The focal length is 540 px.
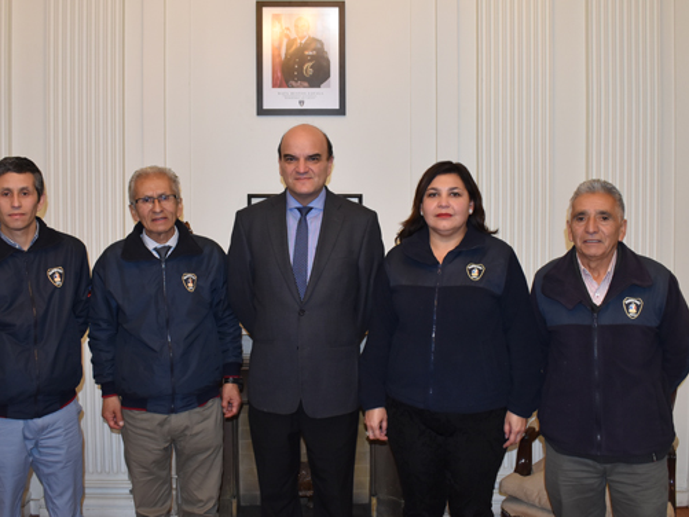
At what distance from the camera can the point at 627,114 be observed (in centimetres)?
306

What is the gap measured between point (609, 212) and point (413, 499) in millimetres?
1219

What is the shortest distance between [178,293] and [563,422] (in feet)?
4.83

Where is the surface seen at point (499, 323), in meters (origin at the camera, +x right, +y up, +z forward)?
(0.54, -0.23, 1.90)

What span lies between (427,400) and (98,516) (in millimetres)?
2200

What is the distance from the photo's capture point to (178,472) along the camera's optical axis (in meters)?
2.17

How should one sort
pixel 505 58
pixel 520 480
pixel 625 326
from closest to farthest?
pixel 625 326
pixel 520 480
pixel 505 58

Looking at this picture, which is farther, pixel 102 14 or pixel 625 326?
pixel 102 14

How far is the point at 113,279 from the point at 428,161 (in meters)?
1.79

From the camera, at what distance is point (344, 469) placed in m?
2.00

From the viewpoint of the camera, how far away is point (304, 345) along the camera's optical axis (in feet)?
6.37

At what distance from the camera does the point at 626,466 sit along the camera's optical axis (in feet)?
6.06

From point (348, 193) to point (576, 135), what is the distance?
1334mm

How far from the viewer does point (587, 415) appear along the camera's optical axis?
1842 millimetres

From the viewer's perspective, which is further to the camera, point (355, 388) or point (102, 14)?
point (102, 14)

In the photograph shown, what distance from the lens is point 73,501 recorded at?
6.89 feet

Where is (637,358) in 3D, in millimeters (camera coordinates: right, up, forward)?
(979, -333, 1822)

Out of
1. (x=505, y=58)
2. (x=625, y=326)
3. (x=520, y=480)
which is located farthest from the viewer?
(x=505, y=58)

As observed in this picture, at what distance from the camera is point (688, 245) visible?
3095 mm

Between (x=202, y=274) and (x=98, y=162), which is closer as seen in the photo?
(x=202, y=274)

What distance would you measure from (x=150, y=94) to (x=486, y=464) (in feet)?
8.24

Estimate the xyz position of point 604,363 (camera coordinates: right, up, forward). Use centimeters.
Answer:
(88, -35, 184)

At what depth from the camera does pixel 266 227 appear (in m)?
2.06
